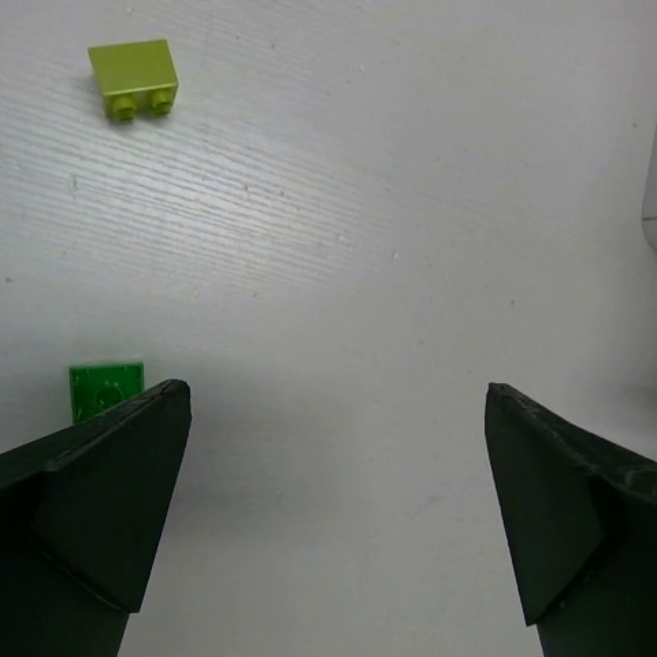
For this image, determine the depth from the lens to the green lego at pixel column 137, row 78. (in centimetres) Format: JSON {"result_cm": 22.3}
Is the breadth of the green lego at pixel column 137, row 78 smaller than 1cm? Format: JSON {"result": false}
